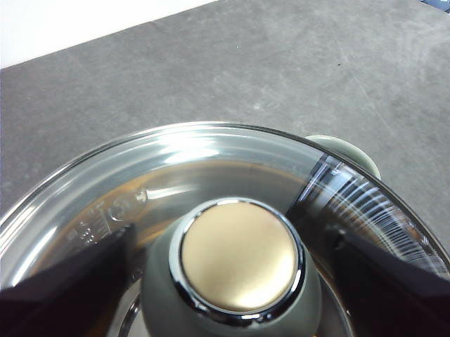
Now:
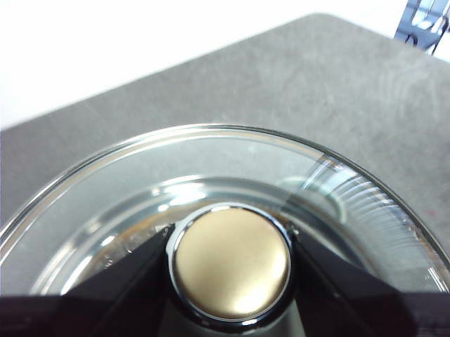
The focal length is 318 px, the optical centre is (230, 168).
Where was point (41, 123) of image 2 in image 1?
[16, 74]
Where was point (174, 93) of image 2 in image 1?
[170, 45]
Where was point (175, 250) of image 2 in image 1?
moved
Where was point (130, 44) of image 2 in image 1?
out of view
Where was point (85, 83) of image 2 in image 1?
[67, 29]
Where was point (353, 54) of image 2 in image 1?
[368, 12]
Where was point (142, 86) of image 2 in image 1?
[133, 37]
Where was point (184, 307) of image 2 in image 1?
moved
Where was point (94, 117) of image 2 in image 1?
[77, 69]
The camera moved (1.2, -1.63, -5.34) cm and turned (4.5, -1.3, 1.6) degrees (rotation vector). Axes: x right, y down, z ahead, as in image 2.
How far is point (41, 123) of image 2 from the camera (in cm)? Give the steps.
Same point in image 1: (16, 74)
Lens distortion: small
With the camera's turn undone = (16, 74) rotated by (-4.5, 1.3, -1.6) degrees = (28, 107)
Parallax in y = 107 - 123 = -16 px
Pixels from centre = 107 - 168 = -61 px
Depth = (focal length · move down - pixels from centre · move ahead) / parallax = (318 · (-1.63) - (-61) · (-5.34)) / (-16) = (-518.34 - 325.74) / (-16) = -844.08 / (-16) = 52.8 cm
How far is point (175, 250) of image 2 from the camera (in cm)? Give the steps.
Same point in image 1: it moved, so can't triangulate
Depth by eye ≈ 10.5 cm
